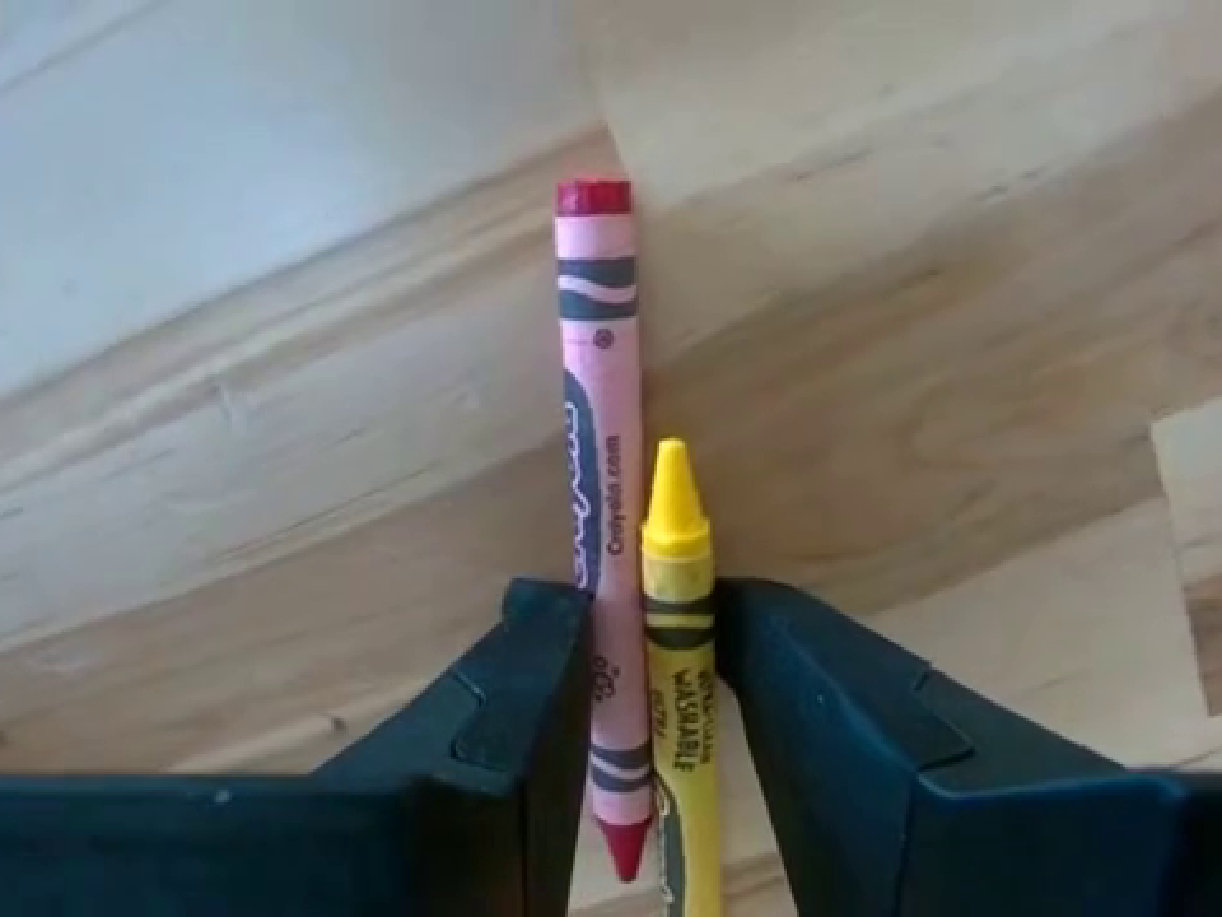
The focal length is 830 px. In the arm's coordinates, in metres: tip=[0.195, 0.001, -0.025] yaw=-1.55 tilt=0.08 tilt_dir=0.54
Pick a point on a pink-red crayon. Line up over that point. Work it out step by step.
Pink-red crayon: at (596, 459)
Where the gripper would land: (674, 609)
Error right in the picture: about -0.009 m
Error up in the picture: about 0.025 m
Picture right, in the arm's axes = (cos(yaw), sin(yaw)) = (cos(-1.55), sin(-1.55)) = (0.021, -1.000)
Picture up, in the arm's axes = (-sin(yaw), cos(yaw)) = (1.000, 0.021)
Move = error right * picture right + error up * picture up = -0.009 * (0.021, -1.000) + 0.025 * (1.000, 0.021) = (0.025, 0.010) m
New position = tip + move = (0.195, 0.001) + (0.025, 0.010) = (0.220, 0.011) m
Length of the move = sqrt(0.025^2 + 0.010^2) = 0.027 m
Lined up to begin with (within 0.02 m)? 0.027 >= 0.02, so no
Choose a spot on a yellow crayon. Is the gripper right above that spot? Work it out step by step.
Yellow crayon: at (675, 612)
Where the gripper would land: (674, 609)
Error right in the picture: about 0.000 m
Error up in the picture: about 0.007 m
Picture right, in the arm's axes = (cos(yaw), sin(yaw)) = (cos(-1.55), sin(-1.55)) = (0.021, -1.000)
Picture up, in the arm's axes = (-sin(yaw), cos(yaw)) = (1.000, 0.021)
Move = error right * picture right + error up * picture up = 0.000 * (0.021, -1.000) + 0.007 * (1.000, 0.021) = (0.007, 0.000) m
New position = tip + move = (0.195, 0.001) + (0.007, 0.000) = (0.202, 0.001) m
Length of the move = sqrt(0.007^2 + 0.000^2) = 0.007 m
Lined up (within 0.02 m)? 0.007 < 0.02, so yes
